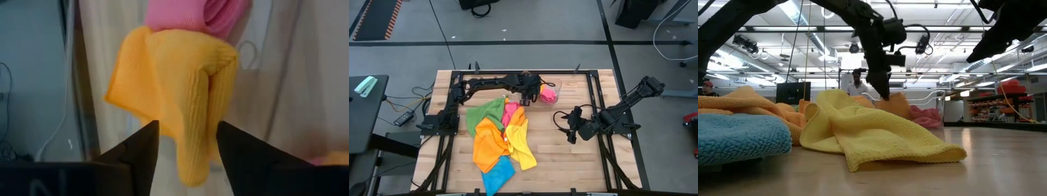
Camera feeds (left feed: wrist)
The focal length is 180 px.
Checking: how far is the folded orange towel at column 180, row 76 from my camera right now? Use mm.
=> Approximately 114 millimeters.
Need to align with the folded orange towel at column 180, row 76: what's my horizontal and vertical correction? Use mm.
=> Translate 7 millimeters to the left and 30 millimeters up.
